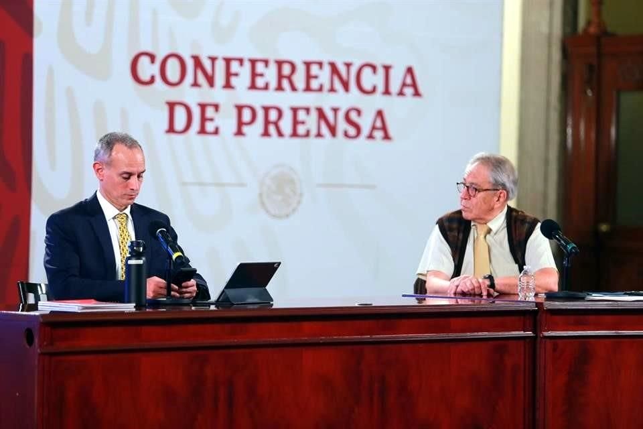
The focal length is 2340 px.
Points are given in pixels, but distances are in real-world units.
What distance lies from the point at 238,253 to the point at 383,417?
4351 millimetres

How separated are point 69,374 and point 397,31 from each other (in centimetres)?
608

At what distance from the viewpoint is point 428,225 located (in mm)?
12491

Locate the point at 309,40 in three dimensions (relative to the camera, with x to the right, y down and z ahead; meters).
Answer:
(-0.06, -0.89, 11.96)

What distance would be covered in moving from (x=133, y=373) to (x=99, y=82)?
4.64 meters

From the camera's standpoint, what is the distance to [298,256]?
12018mm

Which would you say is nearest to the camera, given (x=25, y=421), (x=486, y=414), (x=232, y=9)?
(x=25, y=421)

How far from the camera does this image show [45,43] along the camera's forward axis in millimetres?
10939

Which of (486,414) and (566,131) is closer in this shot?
(486,414)

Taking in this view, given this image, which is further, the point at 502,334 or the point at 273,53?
the point at 273,53

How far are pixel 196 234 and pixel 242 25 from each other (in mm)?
1073

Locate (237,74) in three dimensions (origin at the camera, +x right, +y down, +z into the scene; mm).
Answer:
(-420, -701, 11677)

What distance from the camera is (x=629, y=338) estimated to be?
27.4ft

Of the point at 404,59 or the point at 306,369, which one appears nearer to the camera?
the point at 306,369

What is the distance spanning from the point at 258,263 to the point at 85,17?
12.5 ft

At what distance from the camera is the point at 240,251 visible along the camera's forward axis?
1176 cm

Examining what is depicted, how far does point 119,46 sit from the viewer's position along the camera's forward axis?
11196 millimetres

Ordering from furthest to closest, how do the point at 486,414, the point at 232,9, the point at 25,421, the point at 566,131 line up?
1. the point at 566,131
2. the point at 232,9
3. the point at 486,414
4. the point at 25,421

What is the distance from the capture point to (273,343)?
7.11 m

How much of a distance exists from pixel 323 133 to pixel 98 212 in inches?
138

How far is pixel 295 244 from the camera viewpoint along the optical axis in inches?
473

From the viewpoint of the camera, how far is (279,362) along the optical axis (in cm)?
713

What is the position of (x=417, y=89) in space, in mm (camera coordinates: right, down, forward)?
(509, -662, 12383)
